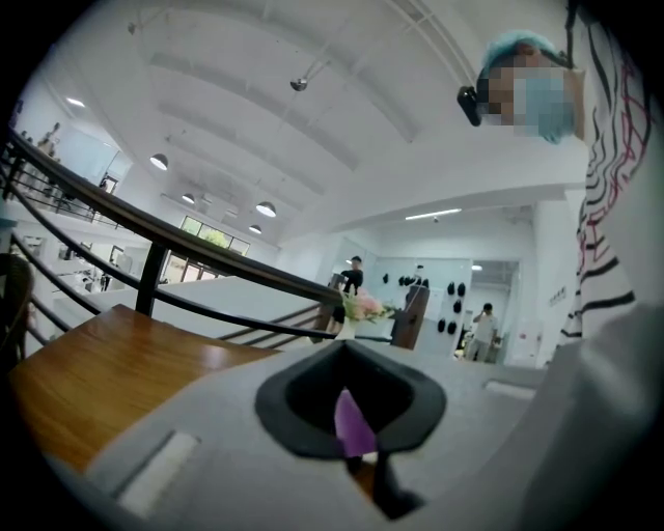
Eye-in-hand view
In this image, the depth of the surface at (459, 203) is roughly one hundred thirty-seven centimetres.
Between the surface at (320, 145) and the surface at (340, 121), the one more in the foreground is the surface at (340, 121).
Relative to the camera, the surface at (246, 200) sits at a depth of five hundred fifty-seven centimetres.
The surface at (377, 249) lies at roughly four hundred ninety-six centimetres from the camera.
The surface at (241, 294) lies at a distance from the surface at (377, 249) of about four hundred nine centimetres.
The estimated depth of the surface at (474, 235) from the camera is two hundred ninety-seven centimetres.
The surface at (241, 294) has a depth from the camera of one hundred eighty-six centimetres.
